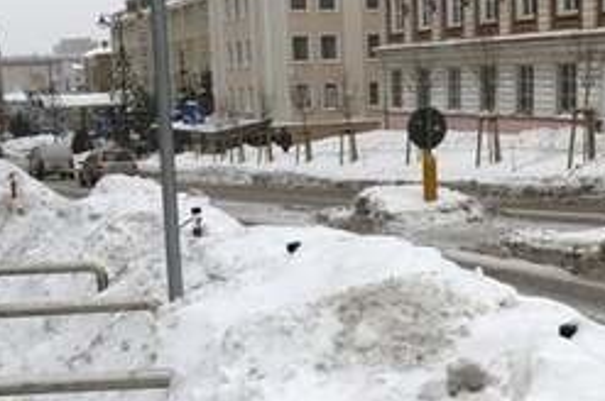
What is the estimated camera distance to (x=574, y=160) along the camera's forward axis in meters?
28.0

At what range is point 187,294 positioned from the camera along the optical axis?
665 centimetres

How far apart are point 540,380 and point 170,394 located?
78.2 inches

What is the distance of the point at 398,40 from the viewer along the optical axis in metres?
56.3

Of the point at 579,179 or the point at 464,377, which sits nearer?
the point at 464,377

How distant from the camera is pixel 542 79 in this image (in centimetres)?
4344

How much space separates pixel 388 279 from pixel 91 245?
6.18m

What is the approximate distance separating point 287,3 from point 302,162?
128 ft

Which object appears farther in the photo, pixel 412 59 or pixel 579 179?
pixel 412 59

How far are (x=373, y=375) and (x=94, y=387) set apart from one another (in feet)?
4.00

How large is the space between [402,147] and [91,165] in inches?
425

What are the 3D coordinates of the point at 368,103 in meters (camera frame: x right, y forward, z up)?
(4.21, 79.95, 6.07)

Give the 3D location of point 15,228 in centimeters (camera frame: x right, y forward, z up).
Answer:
(-452, 2022, -46)

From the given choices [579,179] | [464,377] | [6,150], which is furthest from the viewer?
[6,150]

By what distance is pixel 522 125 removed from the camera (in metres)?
43.2

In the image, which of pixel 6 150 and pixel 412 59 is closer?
pixel 412 59

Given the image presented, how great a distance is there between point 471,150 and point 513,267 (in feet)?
85.1

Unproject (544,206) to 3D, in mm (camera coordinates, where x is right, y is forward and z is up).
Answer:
(3824, 19660, -91)

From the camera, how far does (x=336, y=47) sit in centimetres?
7888

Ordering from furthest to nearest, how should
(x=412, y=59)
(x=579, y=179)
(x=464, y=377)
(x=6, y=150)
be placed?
(x=6, y=150) > (x=412, y=59) > (x=579, y=179) > (x=464, y=377)

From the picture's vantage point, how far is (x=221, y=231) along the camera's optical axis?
897 centimetres

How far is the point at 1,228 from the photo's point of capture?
2107 cm

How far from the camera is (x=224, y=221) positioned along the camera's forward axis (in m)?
9.75
